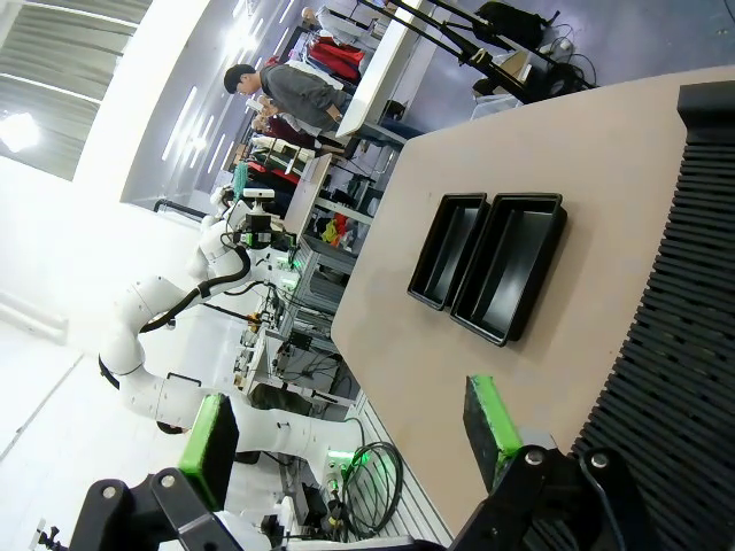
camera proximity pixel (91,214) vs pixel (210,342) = Pixel (210,342).
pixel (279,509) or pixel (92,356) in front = Pixel (279,509).
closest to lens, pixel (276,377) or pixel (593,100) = Pixel (593,100).
